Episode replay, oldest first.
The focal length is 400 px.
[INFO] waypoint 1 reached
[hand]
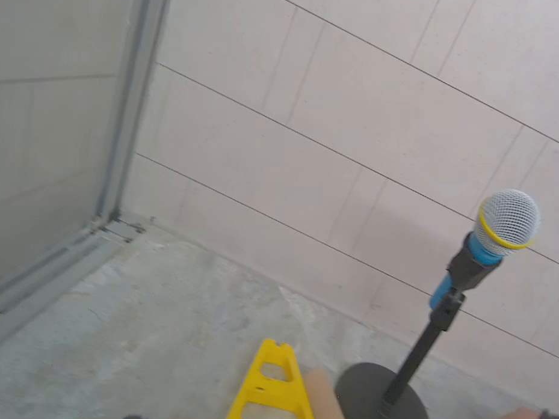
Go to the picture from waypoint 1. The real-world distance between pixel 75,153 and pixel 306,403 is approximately 14 inches.
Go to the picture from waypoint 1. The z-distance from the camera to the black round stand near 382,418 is 16 inches.
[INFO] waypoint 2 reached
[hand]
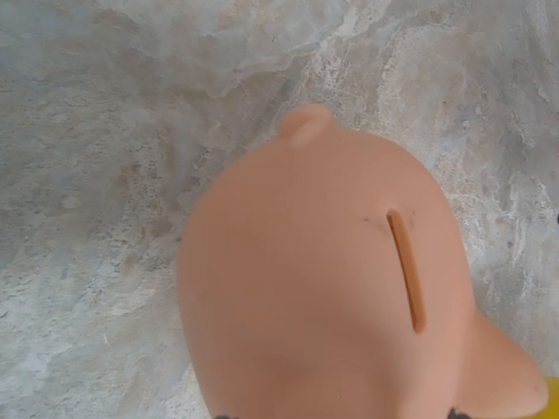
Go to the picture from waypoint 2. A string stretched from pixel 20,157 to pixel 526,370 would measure 7 inches.
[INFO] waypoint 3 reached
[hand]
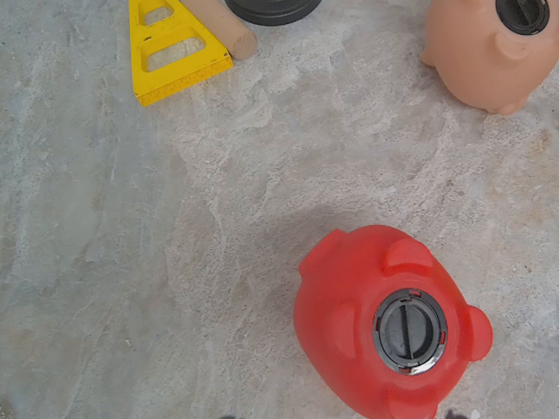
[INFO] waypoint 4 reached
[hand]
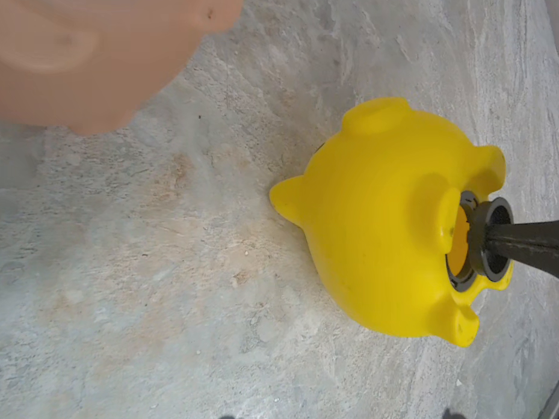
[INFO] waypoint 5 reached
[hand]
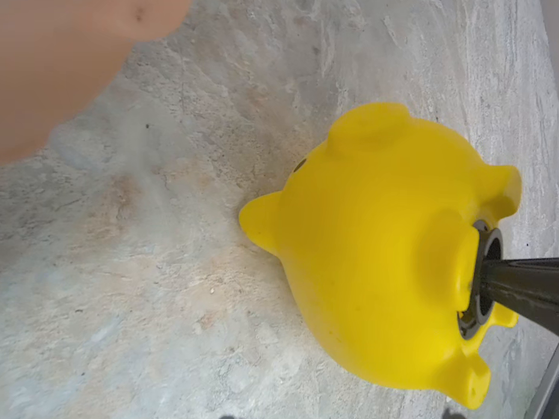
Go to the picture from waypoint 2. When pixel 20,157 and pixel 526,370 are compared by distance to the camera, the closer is pixel 526,370.
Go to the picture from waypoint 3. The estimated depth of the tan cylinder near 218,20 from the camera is 16 inches.
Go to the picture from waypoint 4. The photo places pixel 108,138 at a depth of 8 inches.
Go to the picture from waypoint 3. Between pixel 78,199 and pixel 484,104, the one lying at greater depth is pixel 78,199.
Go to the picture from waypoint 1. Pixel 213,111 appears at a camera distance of 21 inches.
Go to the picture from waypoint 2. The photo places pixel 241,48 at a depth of 8 inches.
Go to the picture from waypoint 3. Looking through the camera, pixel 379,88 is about 15 inches away.
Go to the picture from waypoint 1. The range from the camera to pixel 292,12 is 19 inches.
